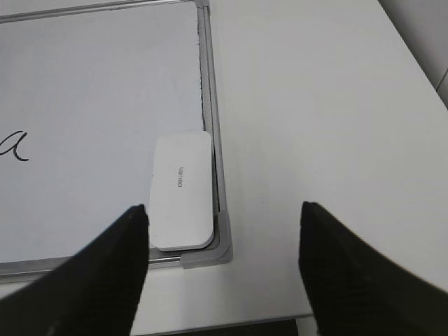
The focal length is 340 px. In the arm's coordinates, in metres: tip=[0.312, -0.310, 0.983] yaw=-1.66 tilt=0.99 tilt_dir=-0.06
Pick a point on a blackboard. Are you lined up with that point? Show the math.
Blackboard: at (105, 90)
Spot straight below the gripper: (233, 314)
Gap right in the image ≈ -0.161 m
Gap up in the image ≈ 0.283 m
Image right, in the arm's axes = (cos(yaw), sin(yaw)) = (cos(-1.66), sin(-1.66)) = (-0.089, -0.996)
Image up, in the arm's axes = (-sin(yaw), cos(yaw)) = (0.996, -0.089)
Move = gap right · image right + gap up · image up = -0.161 · (-0.089, -0.996) + 0.283 · (0.996, -0.089) = (0.296, 0.135) m
Target = tip + move = (0.312, -0.310) + (0.296, 0.135) = (0.608, -0.175) m
Length of the move = √(0.296² + 0.135²) = 0.325 m
Lined up (within 0.02 m)? 0.325 ≥ 0.02, so no
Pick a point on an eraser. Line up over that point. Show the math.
Eraser: at (183, 189)
Spot straight below the gripper: (233, 314)
Gap right in the image ≈ -0.043 m
Gap up in the image ≈ 0.105 m
Image right, in the arm's axes = (cos(yaw), sin(yaw)) = (cos(-1.66), sin(-1.66)) = (-0.089, -0.996)
Image up, in the arm's axes = (-sin(yaw), cos(yaw)) = (0.996, -0.089)
Move = gap right · image right + gap up · image up = -0.043 · (-0.089, -0.996) + 0.105 · (0.996, -0.089) = (0.108, 0.033) m
Target = tip + move = (0.312, -0.310) + (0.108, 0.033) = (0.420, -0.277) m
Length of the move = √(0.108² + 0.033²) = 0.113 m
Lined up before moving (within 0.02 m)? 0.113 ≥ 0.02, so no
